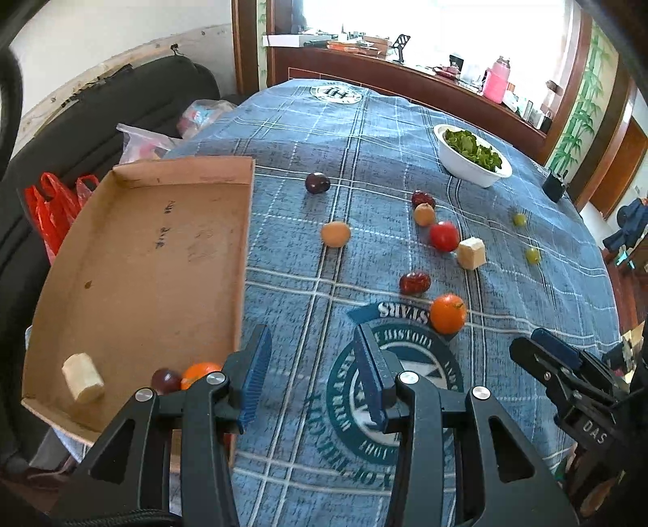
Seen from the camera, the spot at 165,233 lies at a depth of 228 mm.
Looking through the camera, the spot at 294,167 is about 314 mm away.
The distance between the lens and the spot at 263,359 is 99 mm.
